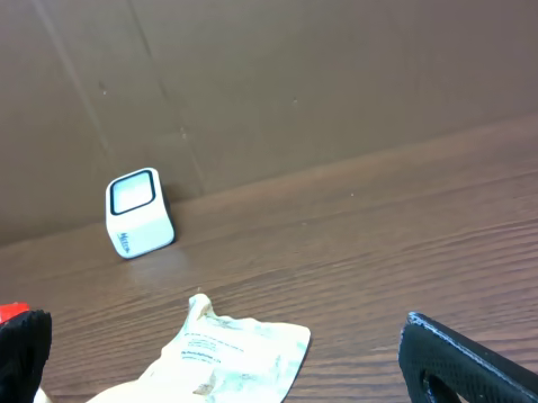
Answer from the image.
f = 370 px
If a photographer sorted just the pouch and the scanner into near and far layers, would the pouch go in the background or the foreground? Answer: the foreground
Under the convention that brightness falls off with distance from the lens in a depth image, which object shows up more dimly, the pouch or the scanner? Answer: the scanner
Is it accurate to tell a viewer of this photo that the pouch sits on the left side of the scanner? Answer: no
If the robot pushed the pouch sideways toward the scanner, would it push to the left or right, as seen by the camera? Answer: left
